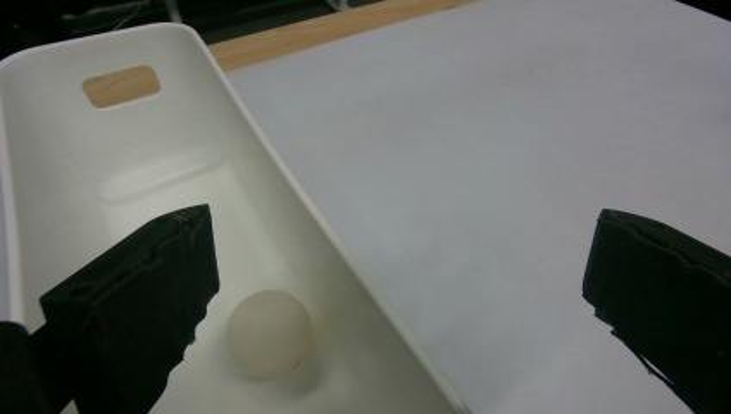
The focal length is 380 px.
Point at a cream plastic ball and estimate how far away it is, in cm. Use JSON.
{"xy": [269, 325], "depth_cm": 18.6}
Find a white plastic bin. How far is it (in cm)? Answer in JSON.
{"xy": [106, 168], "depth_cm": 25.1}
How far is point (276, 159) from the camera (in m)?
0.15
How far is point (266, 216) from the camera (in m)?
0.24
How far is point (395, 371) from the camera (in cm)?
12.7
